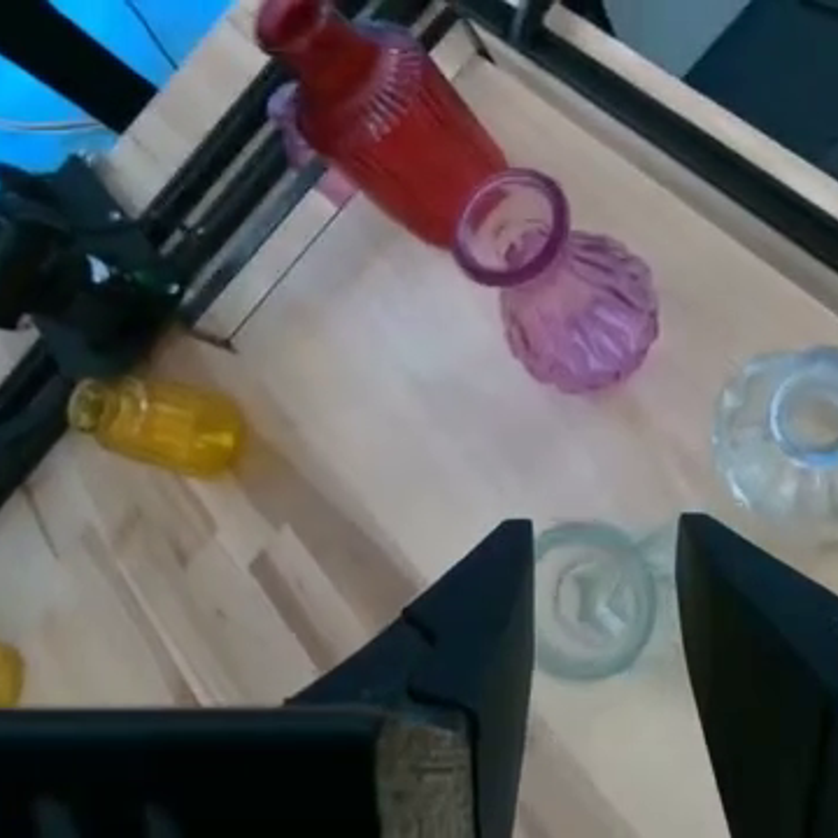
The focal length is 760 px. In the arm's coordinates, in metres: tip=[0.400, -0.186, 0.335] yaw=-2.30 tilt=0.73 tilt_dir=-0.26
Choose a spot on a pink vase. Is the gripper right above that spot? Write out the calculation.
Pink vase: at (578, 301)
Going straight down, the gripper lands at: (757, 604)
Offset right in the picture ≈ -0.045 m
Offset up in the picture ≈ 0.100 m
Picture right, in the arm's axes = (cos(yaw), sin(yaw)) = (cos(-2.30), sin(-2.30)) = (-0.666, -0.746)
Picture up, in the arm's axes = (-sin(yaw), cos(yaw)) = (0.746, -0.666)
Move = offset right × picture right + offset up × picture up = -0.045 × (-0.666, -0.746) + 0.100 × (0.746, -0.666) = (0.105, -0.033) m
New position = tip + move = (0.400, -0.186) + (0.105, -0.033) = (0.505, -0.219) m
Length of the move = √(0.105² + (-0.033)²) = 0.110 m
Lined up (within 0.02 m)? 0.110 ≥ 0.02, so no
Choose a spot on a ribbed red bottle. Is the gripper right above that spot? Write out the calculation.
Ribbed red bottle: at (387, 119)
Going straight down, the gripper lands at: (757, 604)
Offset right in the picture ≈ -0.108 m
Offset up in the picture ≈ 0.172 m
Picture right, in the arm's axes = (cos(yaw), sin(yaw)) = (cos(-2.30), sin(-2.30)) = (-0.666, -0.746)
Picture up, in the arm's axes = (-sin(yaw), cos(yaw)) = (0.746, -0.666)
Move = offset right × picture right + offset up × picture up = -0.108 × (-0.666, -0.746) + 0.172 × (0.746, -0.666) = (0.200, -0.034) m
New position = tip + move = (0.400, -0.186) + (0.200, -0.034) = (0.600, -0.220) m
Length of the move = √(0.200² + (-0.034)²) = 0.203 m
Lined up (within 0.02 m)? 0.203 ≥ 0.02, so no
